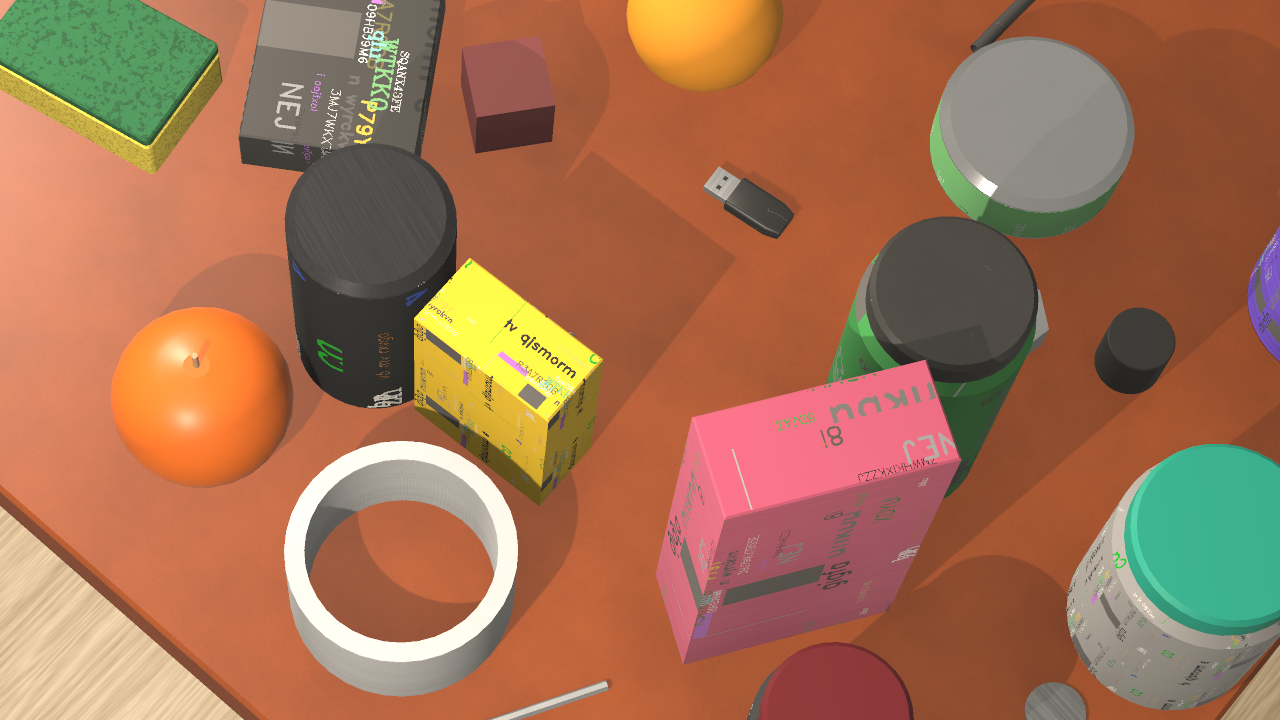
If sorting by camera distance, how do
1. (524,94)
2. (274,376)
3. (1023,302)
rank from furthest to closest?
(524,94) → (274,376) → (1023,302)

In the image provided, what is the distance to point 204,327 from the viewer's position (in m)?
1.15

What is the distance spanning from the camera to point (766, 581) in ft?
3.60

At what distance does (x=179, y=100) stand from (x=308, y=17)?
0.07m

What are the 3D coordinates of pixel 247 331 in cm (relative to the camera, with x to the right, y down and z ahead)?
(-15.7, -1.1, 115.6)

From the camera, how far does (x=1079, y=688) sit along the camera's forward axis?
1183 mm

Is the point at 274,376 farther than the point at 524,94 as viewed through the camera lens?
No

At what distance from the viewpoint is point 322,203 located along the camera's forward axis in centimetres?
110.9

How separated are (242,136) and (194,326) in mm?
111

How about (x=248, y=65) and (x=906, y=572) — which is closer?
(x=906, y=572)

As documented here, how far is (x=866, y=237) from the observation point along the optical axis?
49.40 inches

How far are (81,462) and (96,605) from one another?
3.023 ft

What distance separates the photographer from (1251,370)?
124.3 cm

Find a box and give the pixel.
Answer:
(802,509)

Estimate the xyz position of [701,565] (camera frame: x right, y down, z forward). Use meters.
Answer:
(0.023, 0.077, 1.078)

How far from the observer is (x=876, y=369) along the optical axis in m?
1.09

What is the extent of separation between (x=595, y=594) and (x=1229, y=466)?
26.2 cm

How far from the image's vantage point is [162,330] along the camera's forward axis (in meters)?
1.15
